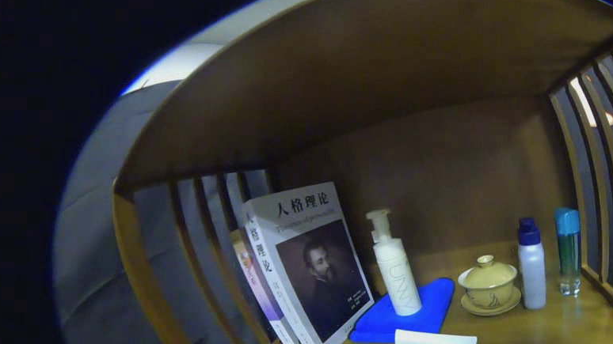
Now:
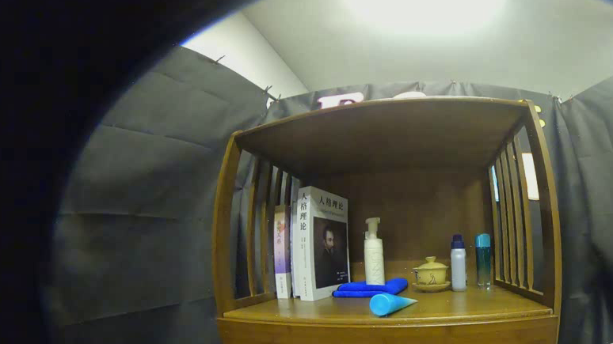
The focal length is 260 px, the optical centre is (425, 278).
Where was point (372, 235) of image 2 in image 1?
[383, 236]
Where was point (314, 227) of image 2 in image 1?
[284, 259]
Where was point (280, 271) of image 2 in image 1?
[273, 318]
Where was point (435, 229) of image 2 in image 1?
[484, 197]
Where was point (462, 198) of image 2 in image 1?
[516, 141]
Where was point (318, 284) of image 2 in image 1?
[323, 334]
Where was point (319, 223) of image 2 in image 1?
[292, 248]
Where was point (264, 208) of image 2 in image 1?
[211, 244]
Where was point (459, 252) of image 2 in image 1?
[534, 252]
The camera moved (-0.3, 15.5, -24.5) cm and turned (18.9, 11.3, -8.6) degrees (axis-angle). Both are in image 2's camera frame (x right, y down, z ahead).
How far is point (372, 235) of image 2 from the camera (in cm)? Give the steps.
Match in image 1: (383, 236)
Lens distortion: too large to triangulate
Depth ~ 59.8 cm
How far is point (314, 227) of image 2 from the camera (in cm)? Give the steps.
Match in image 1: (284, 259)
Lens distortion: too large to triangulate
Depth ~ 50.5 cm
